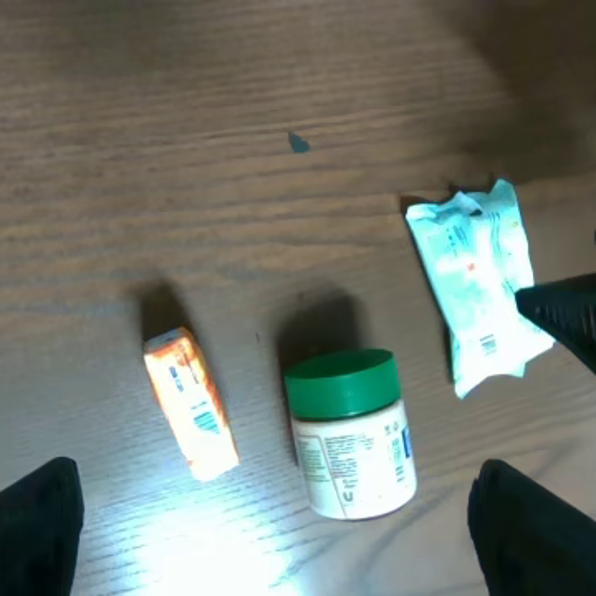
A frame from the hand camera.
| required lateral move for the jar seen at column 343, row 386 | right |
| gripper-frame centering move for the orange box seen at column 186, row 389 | 4.3 centimeters to the left and 9.1 centimeters down |
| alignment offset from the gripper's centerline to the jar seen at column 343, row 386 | 3.9 centimeters to the right and 9.7 centimeters down |
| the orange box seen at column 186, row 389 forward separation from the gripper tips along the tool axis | 15.6 centimeters |
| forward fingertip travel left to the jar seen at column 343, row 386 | 16.8 centimeters |
